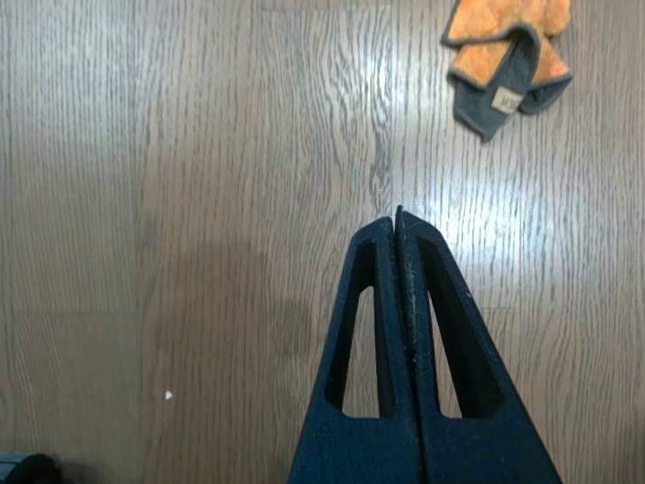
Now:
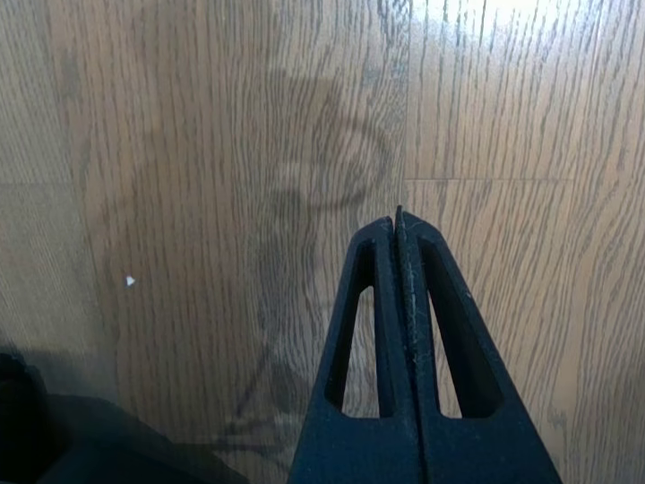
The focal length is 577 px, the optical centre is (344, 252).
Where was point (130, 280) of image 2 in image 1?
[168, 394]
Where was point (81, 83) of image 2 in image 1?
[157, 238]
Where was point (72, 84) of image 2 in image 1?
[150, 239]
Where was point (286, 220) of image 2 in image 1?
[299, 343]
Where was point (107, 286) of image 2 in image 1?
[149, 400]
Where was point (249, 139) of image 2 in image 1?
[275, 279]
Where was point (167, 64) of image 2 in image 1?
[221, 226]
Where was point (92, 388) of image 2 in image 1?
out of view
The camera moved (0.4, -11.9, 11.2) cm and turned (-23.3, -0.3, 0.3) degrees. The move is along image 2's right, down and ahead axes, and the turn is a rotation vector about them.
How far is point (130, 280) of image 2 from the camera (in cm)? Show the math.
Same point in image 1: (168, 394)
Lens distortion: small
Without the rotation = (168, 394) rotated by (23.3, 0.3, -0.3) degrees = (174, 157)
Disparity in y = 157 − 280 = -123 px
Pixels from centre = 157 − 252 = -95 px
Depth = (focal length × move down − pixels from centre × move ahead) / disparity = (577 × (-11.9) − (-95) × 11.2) / (-123) = (-6866.3 − (-1064)) / (-123) = -5802.3 / (-123) = 47.2 cm
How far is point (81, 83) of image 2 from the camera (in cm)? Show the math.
Same point in image 1: (157, 238)
Lens distortion: small
Without the rotation = (157, 238) rotated by (23.3, 0.3, -0.3) degrees = (141, -12)
Disparity in y = -12 − 83 = -95 px
Pixels from centre = -12 − 252 = -264 px
Depth = (focal length × move down − pixels from centre × move ahead) / disparity = (577 × (-11.9) − (-264) × 11.2) / (-95) = (-6866.3 − (-2956.8)) / (-95) = -3909.5 / (-95) = 41.2 cm
